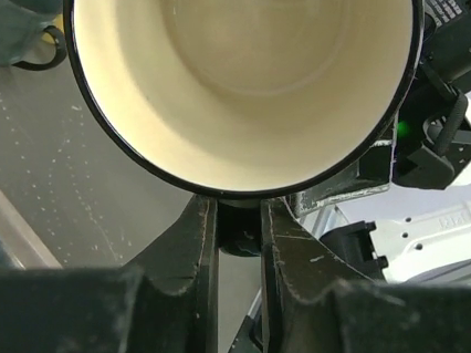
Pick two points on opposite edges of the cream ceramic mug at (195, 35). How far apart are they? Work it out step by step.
Actual size ≈ 8.3 cm
Edges: (67, 35), (420, 35)
Size in pixels = 420 − 67 = 353 px
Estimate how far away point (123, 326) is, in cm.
4.0
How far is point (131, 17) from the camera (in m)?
0.118
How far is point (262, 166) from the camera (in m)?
0.117
